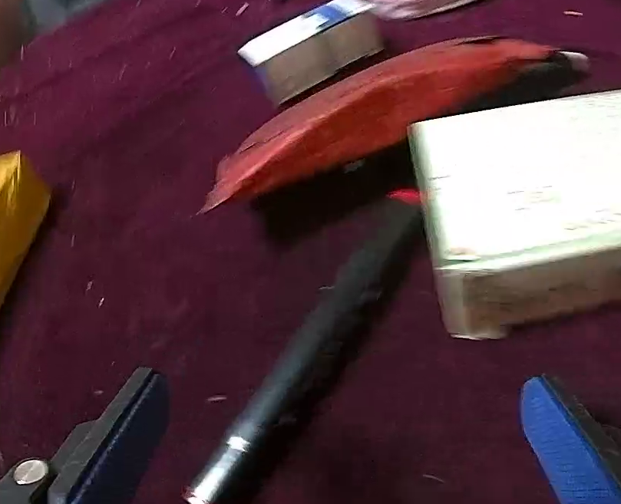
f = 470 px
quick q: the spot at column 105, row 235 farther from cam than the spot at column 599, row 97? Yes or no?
yes

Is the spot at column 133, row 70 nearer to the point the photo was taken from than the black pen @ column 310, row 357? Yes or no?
no

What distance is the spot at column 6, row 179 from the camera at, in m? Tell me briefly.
The depth of the spot at column 6, row 179 is 0.262 metres.

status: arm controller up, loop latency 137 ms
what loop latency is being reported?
The reported loop latency is 137 ms.

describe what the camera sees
A slightly blurry close view of a black pen-like stick, a long red object, a white box, a smaller box and part of something yellow on dark maroon fabric, with gripper fingers at the bottom corners.

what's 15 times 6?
15 times 6 is 90.

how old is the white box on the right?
Can't tell from a photo.

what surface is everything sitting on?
The things are lying on a dark maroon cloth.

